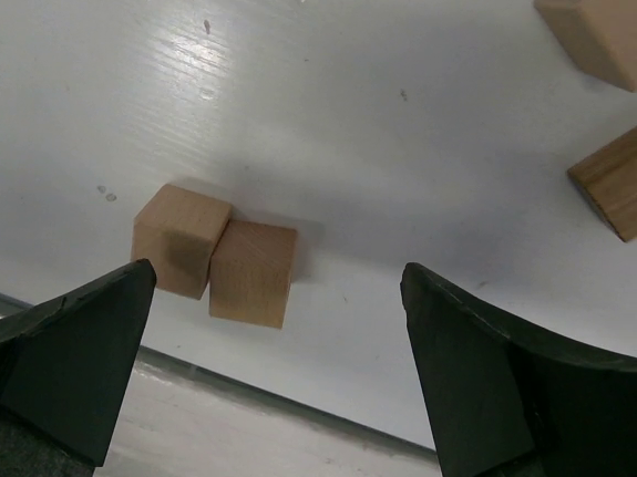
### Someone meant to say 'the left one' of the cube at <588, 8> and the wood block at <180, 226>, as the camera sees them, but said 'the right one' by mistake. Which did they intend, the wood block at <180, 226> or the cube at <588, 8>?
the wood block

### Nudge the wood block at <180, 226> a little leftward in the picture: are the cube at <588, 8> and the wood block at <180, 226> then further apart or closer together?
further apart

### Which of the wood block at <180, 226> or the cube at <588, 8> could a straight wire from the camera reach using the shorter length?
the cube

